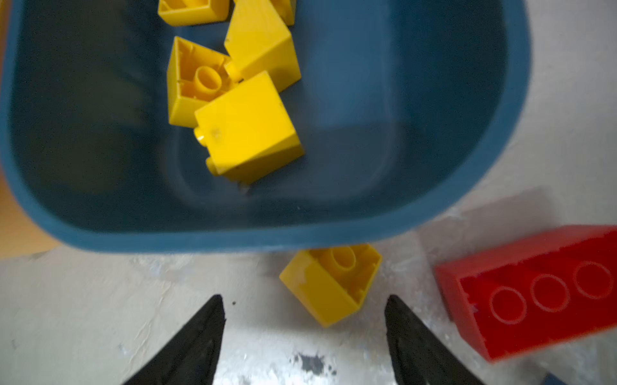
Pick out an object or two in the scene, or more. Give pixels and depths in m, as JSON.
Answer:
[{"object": "yellow brick", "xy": [330, 283], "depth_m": 0.088}, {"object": "teal tub", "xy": [234, 233], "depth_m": 0.058}]

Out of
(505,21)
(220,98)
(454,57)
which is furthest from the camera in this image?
(220,98)

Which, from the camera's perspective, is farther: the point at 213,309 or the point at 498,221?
the point at 498,221

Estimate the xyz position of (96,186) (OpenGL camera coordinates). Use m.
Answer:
(-0.083, 0.001, -0.086)

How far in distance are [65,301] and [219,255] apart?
10.6cm

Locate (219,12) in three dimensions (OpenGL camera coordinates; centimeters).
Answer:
(-4.9, 9.6, -12.5)

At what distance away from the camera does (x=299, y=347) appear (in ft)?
0.374

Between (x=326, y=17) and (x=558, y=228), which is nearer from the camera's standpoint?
(x=558, y=228)

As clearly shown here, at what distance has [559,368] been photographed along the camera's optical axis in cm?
9.9

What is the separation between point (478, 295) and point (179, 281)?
152 mm

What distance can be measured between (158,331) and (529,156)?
0.221 meters

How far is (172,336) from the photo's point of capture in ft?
0.406

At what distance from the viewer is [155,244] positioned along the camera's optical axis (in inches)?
2.37

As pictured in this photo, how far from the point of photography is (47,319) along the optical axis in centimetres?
13.6

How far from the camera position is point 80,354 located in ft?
0.426

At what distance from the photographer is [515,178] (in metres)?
0.110

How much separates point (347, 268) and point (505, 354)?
6.4 centimetres

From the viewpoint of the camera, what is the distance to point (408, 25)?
0.110 m
